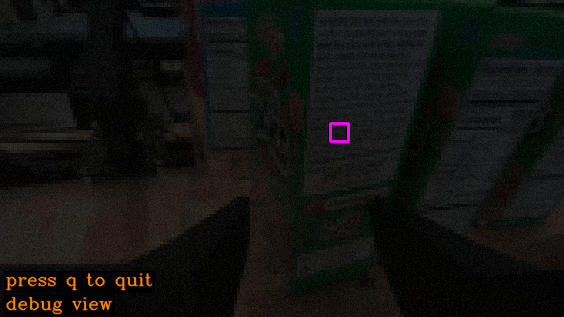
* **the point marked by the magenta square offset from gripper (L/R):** 6 mm right
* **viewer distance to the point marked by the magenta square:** 89 mm
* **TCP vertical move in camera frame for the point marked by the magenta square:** Up
